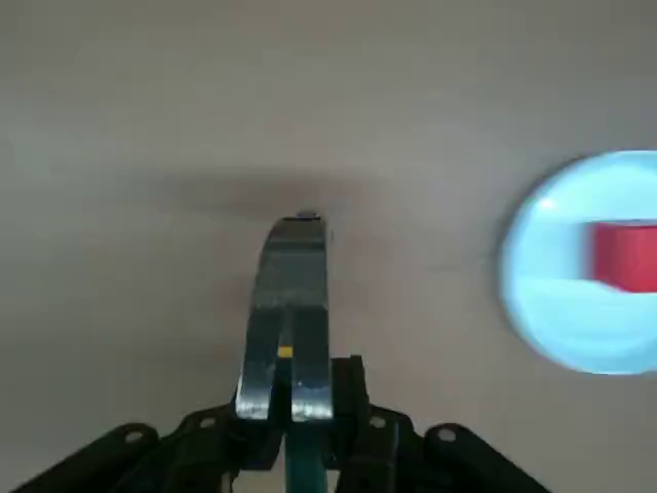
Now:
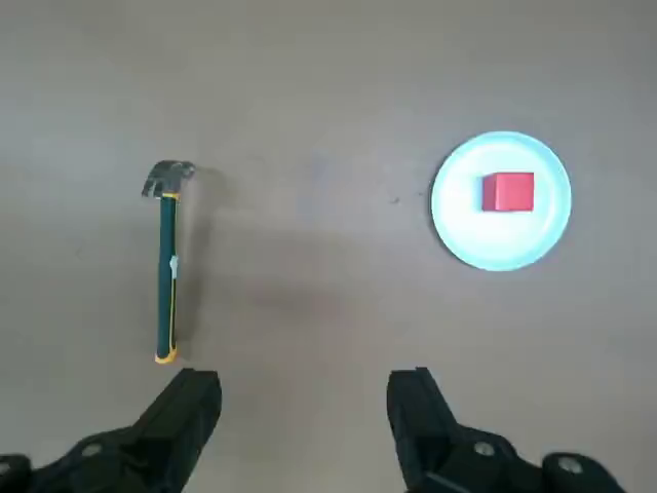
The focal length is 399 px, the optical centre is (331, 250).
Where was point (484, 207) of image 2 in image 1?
[590, 274]
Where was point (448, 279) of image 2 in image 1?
[529, 382]
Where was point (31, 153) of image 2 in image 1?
out of view
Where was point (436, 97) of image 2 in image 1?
[509, 94]
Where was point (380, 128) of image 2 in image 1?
[416, 152]
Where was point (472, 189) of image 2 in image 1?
[570, 243]
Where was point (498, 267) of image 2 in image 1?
[612, 365]
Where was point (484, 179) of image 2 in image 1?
[591, 228]
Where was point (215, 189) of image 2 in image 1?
[157, 260]
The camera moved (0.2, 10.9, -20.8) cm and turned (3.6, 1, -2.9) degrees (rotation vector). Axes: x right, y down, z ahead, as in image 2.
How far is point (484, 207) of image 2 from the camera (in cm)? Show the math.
Same point in image 1: (590, 274)
Lens distortion: small
With the camera's turn undone = (590, 274) rotated by (-3.6, -1, 2.9) degrees = (580, 312)
Disparity in y = 312 − 207 = 105 px
Pixels from centre = 312 − 250 = 62 px
Depth = (focal length × move down − pixels from centre × move ahead) ÷ disparity = (399 × 10.9 − 62 × (-20.8)) ÷ 105 = (4349.1 − (-1289.6)) ÷ 105 = 5638.7 ÷ 105 = 53.7 cm
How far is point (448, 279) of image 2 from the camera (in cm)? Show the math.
Same point in image 1: (529, 382)
Lens distortion: small
With the camera's turn undone = (529, 382) rotated by (-3.6, -1, 2.9) degrees = (517, 419)
Disparity in y = 419 − 279 = 140 px
Pixels from centre = 419 − 250 = 169 px
Depth = (focal length × move down − pixels from centre × move ahead) ÷ disparity = (399 × 10.9 − 169 × (-20.8)) ÷ 140 = (4349.1 − (-3515.2)) ÷ 140 = 7864.3 ÷ 140 = 56.2 cm
